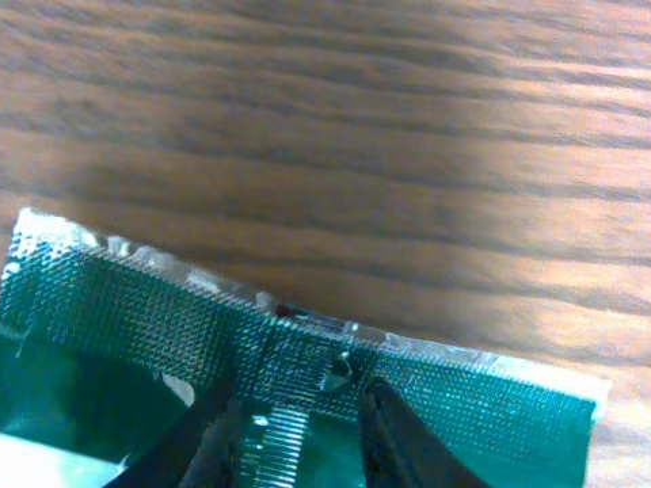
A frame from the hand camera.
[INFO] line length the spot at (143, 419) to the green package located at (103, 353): 0.6 in.
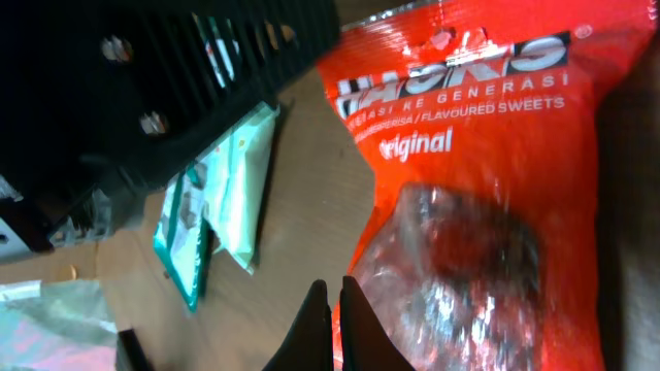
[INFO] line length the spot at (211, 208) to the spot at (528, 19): 9.5 in.
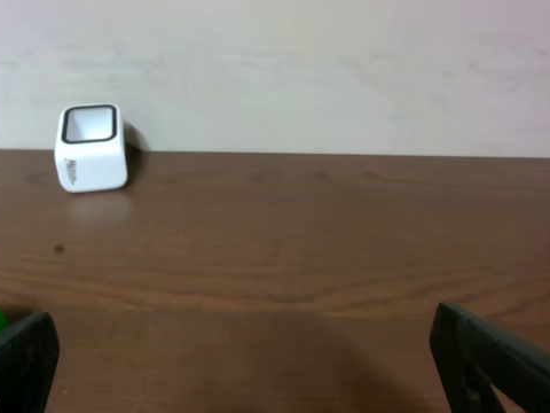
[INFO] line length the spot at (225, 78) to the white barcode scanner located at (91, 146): 8.3 in.
